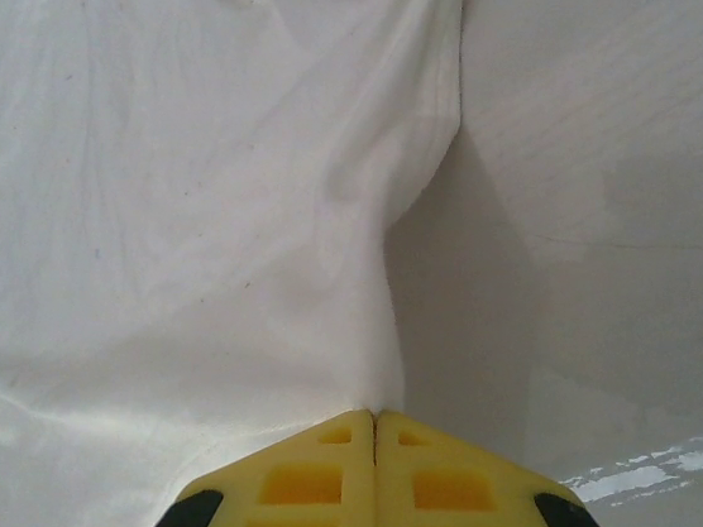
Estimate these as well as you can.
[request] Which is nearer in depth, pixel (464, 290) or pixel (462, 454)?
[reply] pixel (462, 454)
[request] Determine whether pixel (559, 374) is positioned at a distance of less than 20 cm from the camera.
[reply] yes
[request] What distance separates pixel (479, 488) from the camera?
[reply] 7.0 cm
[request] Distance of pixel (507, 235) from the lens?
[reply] 14.3 cm
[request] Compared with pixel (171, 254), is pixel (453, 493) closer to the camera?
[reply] yes
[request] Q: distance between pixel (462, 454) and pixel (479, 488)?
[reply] 0.6 cm
